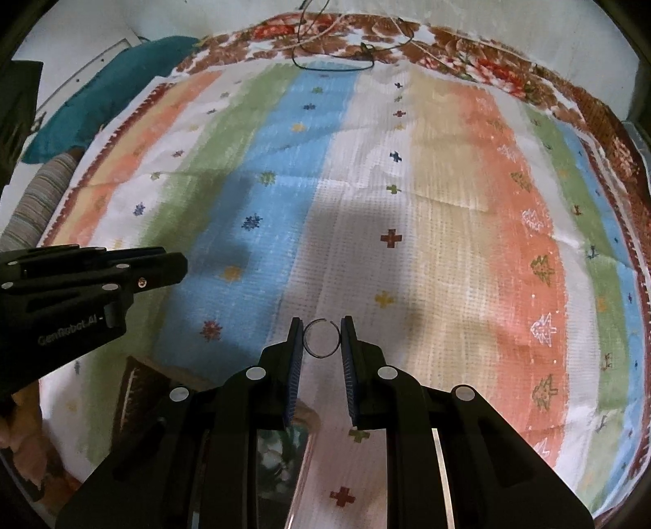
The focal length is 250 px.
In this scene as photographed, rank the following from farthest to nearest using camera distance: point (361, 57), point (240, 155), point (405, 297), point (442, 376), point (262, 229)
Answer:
1. point (361, 57)
2. point (240, 155)
3. point (262, 229)
4. point (405, 297)
5. point (442, 376)

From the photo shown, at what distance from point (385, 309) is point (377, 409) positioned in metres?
0.141

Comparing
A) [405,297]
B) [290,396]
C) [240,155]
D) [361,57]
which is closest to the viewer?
[290,396]

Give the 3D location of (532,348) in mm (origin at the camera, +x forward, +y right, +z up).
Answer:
(175, 203, -82)

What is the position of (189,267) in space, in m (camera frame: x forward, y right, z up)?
(0.234, -0.140, -0.003)

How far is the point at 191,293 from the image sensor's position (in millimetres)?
220

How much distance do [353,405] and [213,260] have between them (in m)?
0.211

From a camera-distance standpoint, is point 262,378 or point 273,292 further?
point 273,292

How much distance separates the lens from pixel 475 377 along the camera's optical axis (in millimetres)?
170

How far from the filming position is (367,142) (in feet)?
0.937

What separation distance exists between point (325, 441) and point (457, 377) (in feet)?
0.386

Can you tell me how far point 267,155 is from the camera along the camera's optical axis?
295mm

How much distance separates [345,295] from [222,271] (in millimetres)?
120

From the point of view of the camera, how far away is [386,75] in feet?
1.268

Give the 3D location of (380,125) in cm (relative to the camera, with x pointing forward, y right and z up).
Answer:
(30.8, 7.7, 19.4)

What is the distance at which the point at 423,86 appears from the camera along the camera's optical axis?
367 millimetres

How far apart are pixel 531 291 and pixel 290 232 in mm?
262

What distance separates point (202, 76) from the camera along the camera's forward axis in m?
0.469

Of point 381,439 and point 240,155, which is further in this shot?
point 240,155

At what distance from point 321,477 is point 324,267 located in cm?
18.0

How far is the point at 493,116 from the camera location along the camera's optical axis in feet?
1.098

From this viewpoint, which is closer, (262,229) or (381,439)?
(381,439)

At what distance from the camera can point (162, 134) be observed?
0.359 m
